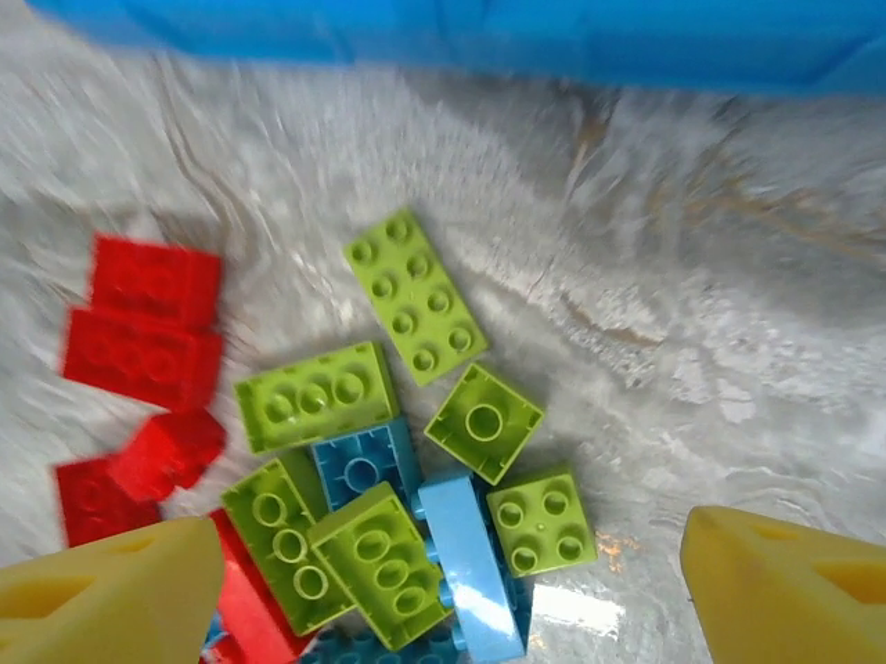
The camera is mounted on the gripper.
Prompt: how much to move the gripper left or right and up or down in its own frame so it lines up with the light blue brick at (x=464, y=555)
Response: right 0.6 centimetres, down 7.4 centimetres

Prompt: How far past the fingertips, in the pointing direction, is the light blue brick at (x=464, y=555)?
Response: 6.4 centimetres

